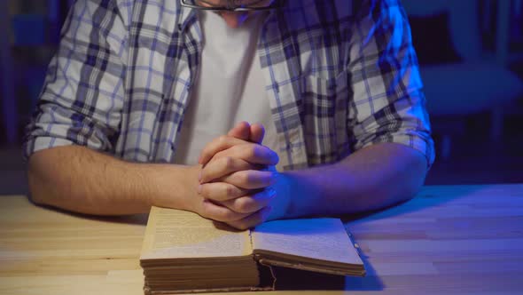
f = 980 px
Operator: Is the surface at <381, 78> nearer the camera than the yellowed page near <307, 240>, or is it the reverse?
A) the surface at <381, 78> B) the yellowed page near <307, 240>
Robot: B)
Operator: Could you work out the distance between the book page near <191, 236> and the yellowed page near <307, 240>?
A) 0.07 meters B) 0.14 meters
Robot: B)
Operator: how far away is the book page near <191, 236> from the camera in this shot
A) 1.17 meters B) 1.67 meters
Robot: A)
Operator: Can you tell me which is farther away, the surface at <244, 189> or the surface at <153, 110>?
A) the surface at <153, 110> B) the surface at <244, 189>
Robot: A)
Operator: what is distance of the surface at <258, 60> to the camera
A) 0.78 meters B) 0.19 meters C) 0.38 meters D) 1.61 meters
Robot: D)
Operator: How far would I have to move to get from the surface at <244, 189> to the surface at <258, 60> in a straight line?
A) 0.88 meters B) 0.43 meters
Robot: B)
